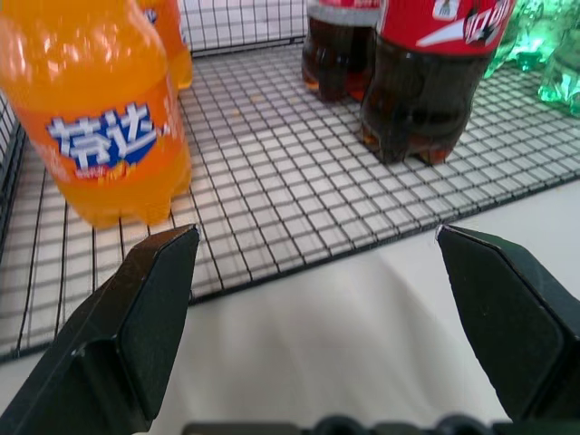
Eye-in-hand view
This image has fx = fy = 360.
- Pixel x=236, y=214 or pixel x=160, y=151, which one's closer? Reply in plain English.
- When pixel x=160, y=151 and pixel x=236, y=214 are compared by distance to the camera, the closer is pixel x=160, y=151.
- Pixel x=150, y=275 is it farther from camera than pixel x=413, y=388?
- No.
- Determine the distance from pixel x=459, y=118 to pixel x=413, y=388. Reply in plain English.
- The distance of pixel x=459, y=118 from pixel x=413, y=388 is about 14 cm.
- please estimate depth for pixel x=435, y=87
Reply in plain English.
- The depth of pixel x=435, y=87 is 17 cm.
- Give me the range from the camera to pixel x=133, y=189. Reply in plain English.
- The camera sees pixel x=133, y=189 at a depth of 15 cm.
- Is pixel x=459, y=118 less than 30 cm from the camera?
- Yes.
